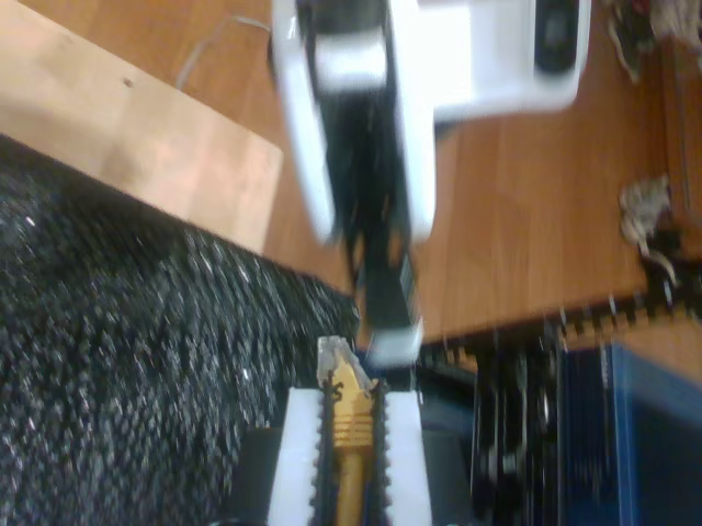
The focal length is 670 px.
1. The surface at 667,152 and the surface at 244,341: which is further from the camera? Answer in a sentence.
Of the surface at 667,152 and the surface at 244,341, the one farther from the camera is the surface at 667,152.
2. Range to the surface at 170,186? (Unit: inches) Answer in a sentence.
The estimated depth of the surface at 170,186 from the camera is 26.7 inches.
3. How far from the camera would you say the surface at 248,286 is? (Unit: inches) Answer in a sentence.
From where the picture was taken, the surface at 248,286 is about 22.3 inches away.
